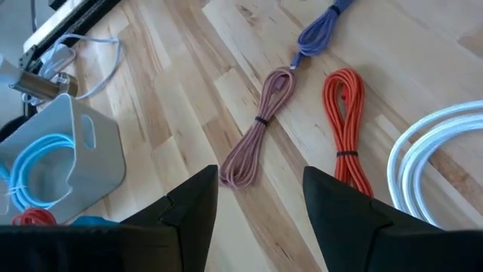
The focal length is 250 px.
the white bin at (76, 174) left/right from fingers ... left: 0.212 m
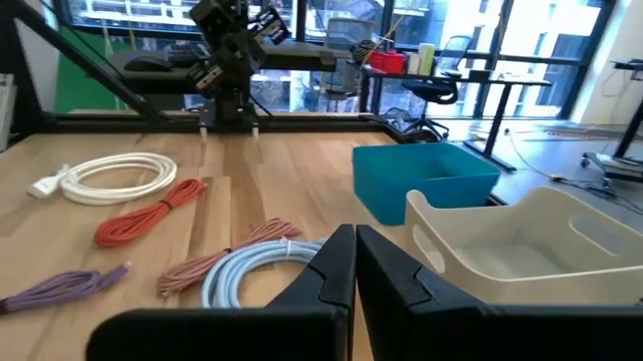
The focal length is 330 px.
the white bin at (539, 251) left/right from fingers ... right: 0.237 m
